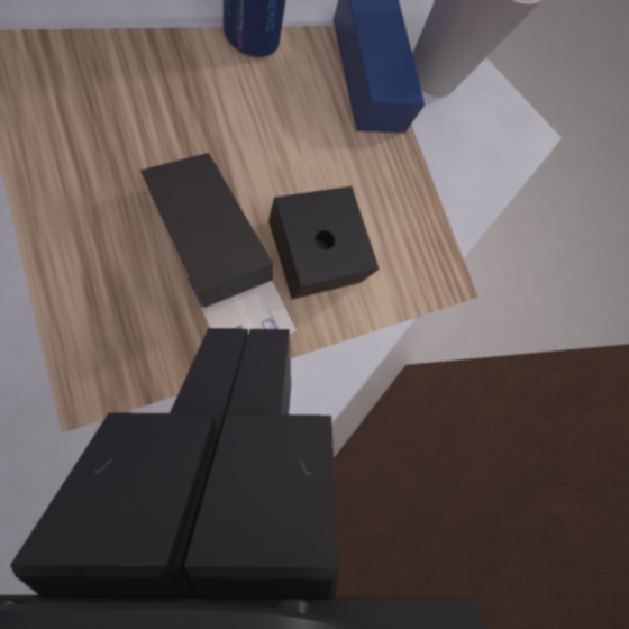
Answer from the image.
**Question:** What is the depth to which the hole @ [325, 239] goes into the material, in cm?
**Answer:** 2.0

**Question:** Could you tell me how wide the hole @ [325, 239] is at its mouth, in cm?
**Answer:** 1.6

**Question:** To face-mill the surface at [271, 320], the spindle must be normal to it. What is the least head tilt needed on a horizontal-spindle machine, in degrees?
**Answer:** 90

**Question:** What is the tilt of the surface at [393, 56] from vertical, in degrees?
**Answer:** 90

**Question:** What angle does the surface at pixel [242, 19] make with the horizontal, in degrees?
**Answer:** 90

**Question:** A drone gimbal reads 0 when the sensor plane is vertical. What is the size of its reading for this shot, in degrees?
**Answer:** 72

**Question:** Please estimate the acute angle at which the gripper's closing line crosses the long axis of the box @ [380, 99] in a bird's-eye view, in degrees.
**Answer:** 79

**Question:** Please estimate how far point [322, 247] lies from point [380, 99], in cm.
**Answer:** 14.7

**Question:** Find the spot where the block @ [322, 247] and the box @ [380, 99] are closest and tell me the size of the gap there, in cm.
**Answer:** 8.9

